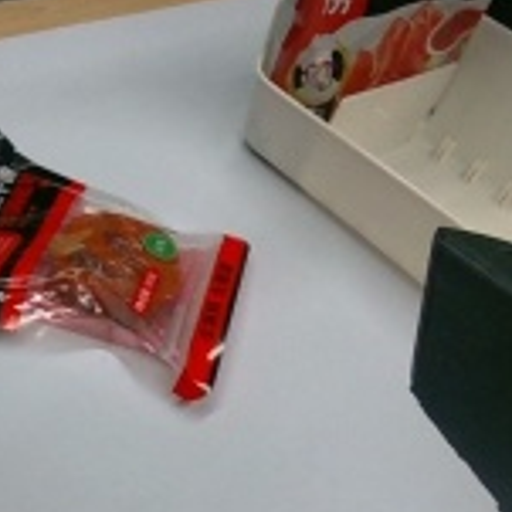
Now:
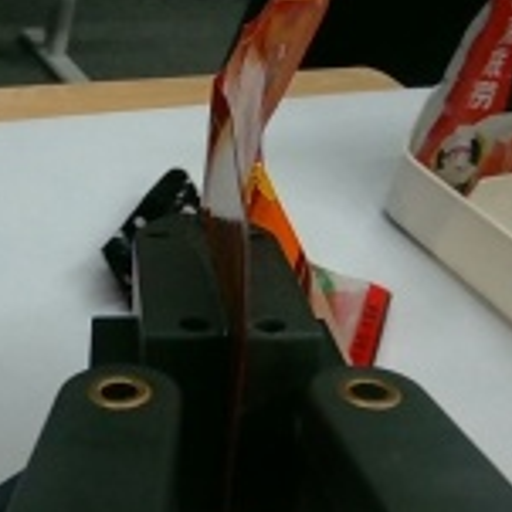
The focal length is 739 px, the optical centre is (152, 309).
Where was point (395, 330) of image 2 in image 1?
[254, 291]
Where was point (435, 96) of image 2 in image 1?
[285, 3]
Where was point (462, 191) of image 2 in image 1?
[325, 112]
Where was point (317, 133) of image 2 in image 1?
[169, 54]
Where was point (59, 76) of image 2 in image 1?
out of view
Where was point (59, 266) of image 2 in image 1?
out of view
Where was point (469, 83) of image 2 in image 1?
out of view
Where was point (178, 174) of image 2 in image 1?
out of view
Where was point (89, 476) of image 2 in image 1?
on the gripper
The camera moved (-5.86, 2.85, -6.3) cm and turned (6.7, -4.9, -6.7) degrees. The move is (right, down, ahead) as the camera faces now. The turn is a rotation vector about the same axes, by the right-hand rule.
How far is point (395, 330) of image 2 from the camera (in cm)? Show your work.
Same point in image 1: (254, 291)
Lens distortion: small
Without the rotation = (254, 291) rotated by (-6.7, 4.9, 6.7) degrees = (316, 394)
Shift in x = 316 - 395 = -79 px
Pixels from centre = 316 - 152 = 164 px
Depth = (focal length * move right - pixels from centre * move ahead) / shift = (739 * (-5.86) - 164 * (-6.3)) / (-79) = (-4330.54 - (-1033.2)) / (-79) = -3297.34 / (-79) = 41.7 cm
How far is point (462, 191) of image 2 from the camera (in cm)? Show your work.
Same point in image 1: (325, 112)
Lens distortion: small
Without the rotation = (325, 112) rotated by (-6.7, 4.9, 6.7) degrees = (405, 223)
Shift in x = 405 - 462 = -57 px
Pixels from centre = 405 - 152 = 253 px
Depth = (focal length * move right - pixels from centre * move ahead) / shift = (739 * (-5.86) - 253 * (-6.3)) / (-57) = (-4330.54 - (-1593.9)) / (-57) = -2736.64 / (-57) = 48.0 cm
